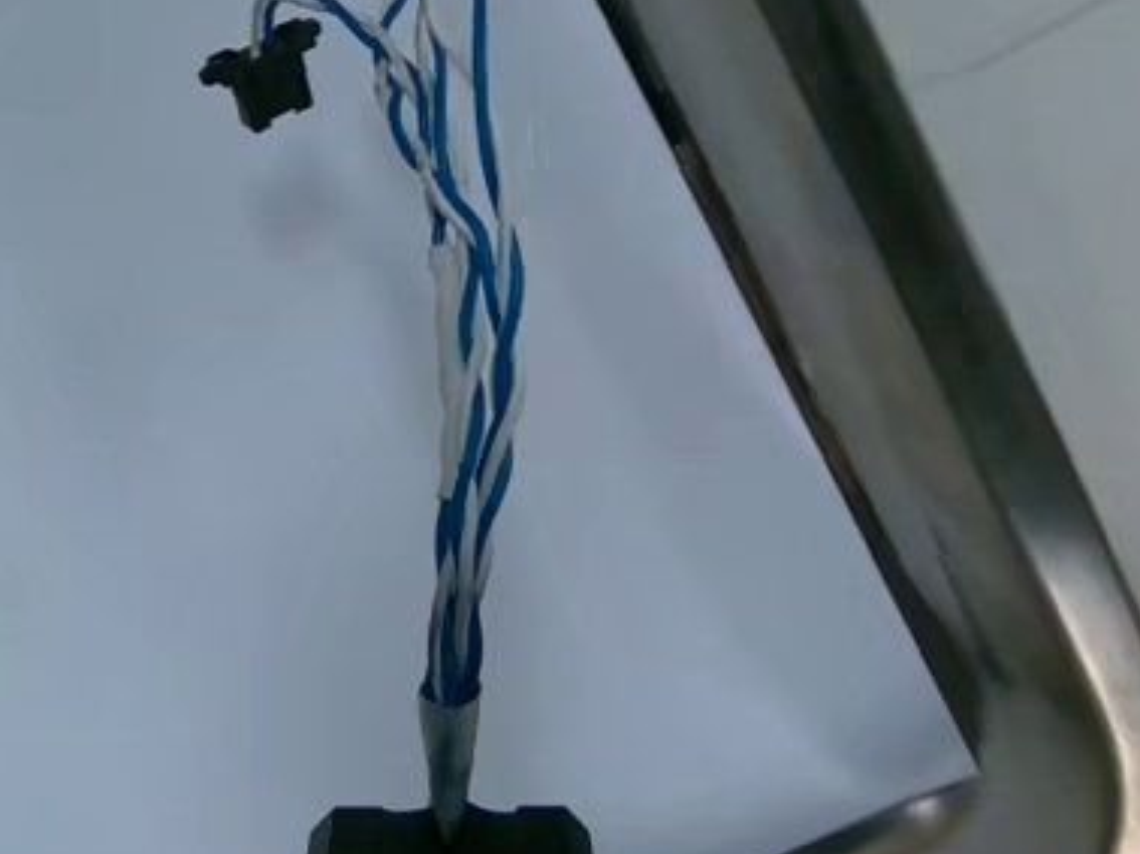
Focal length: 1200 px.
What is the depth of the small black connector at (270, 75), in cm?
16.7
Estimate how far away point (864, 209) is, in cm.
15.5
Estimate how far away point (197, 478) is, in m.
0.178
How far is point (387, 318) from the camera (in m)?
0.178
